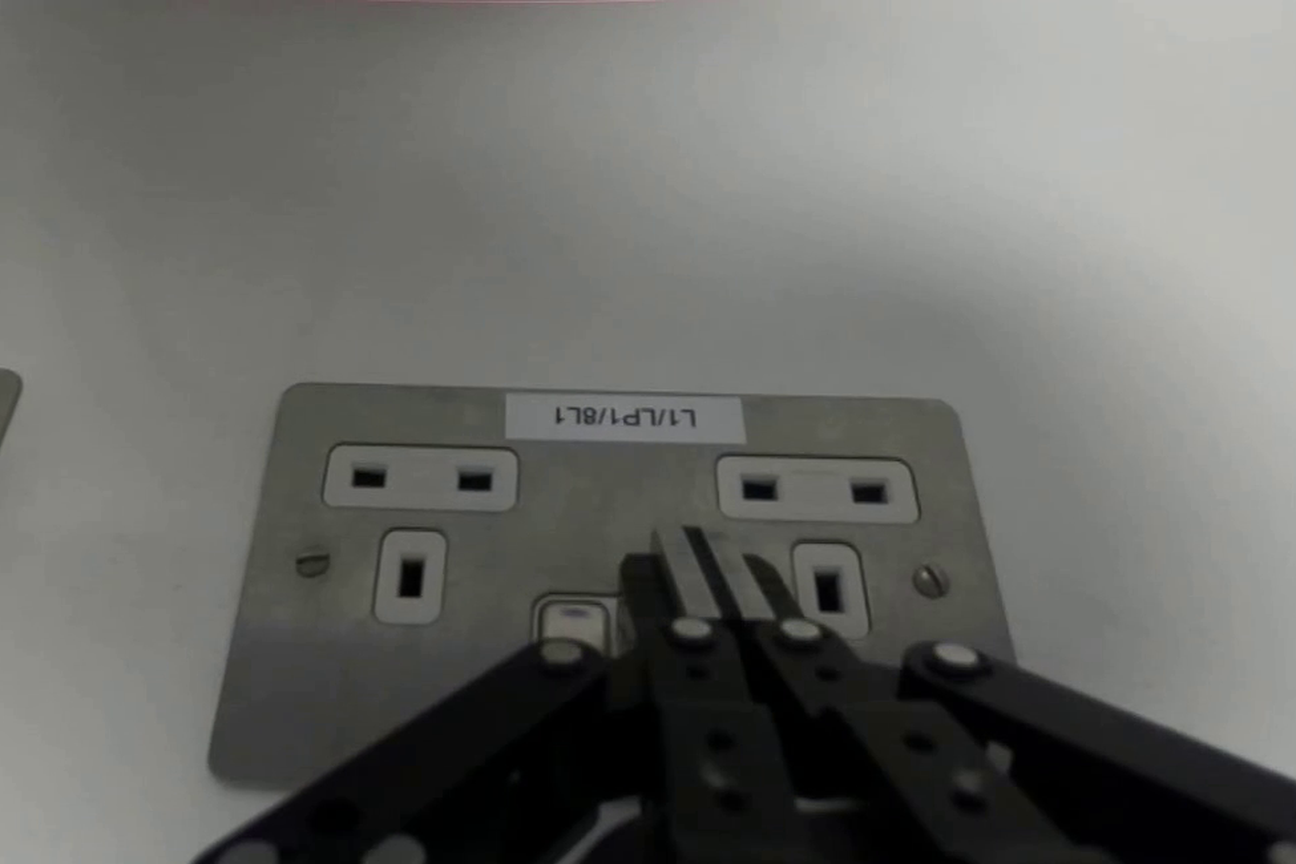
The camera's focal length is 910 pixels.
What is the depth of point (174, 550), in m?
0.18
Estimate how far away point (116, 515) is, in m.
0.19
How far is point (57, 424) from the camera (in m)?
0.20
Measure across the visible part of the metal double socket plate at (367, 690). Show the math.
Actual size ≈ 15.1 cm
Opposite edges: (241, 596), (970, 466)
Size in the image = √((970 − 241)² + (596 − 466)²) = 741 px
